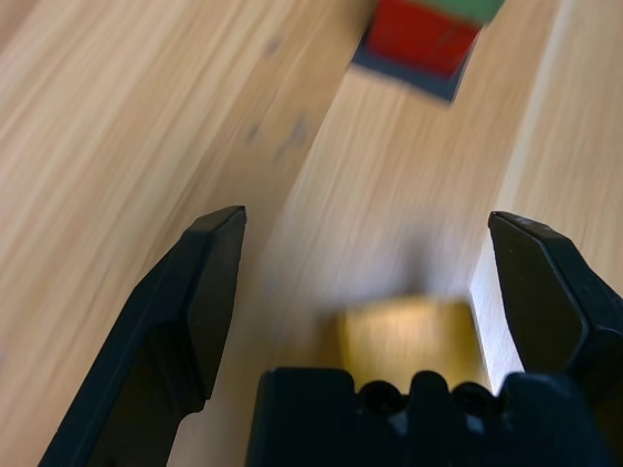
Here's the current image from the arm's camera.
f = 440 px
I'd like to know the distance between the red block located at (414, 35) and the yellow block located at (396, 339). In centimetres, please.
=> 11.7 cm
Jaw opening for the red block located at (414, 35)? In centimetres, please.
=> 3.9 cm
Which is farther out, the yellow block located at (396, 339) or the red block located at (414, 35)?
=> The red block
